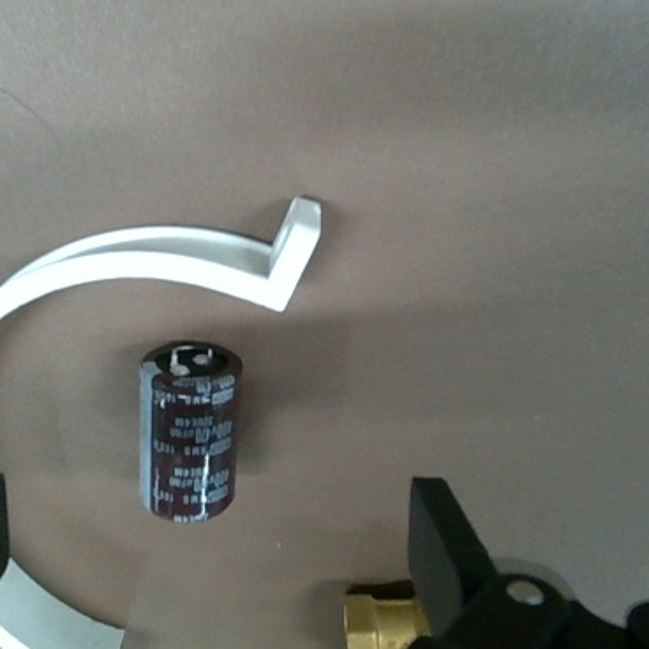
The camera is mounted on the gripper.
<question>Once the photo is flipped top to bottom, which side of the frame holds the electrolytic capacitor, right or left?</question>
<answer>left</answer>
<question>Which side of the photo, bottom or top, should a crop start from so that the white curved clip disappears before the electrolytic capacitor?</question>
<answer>top</answer>
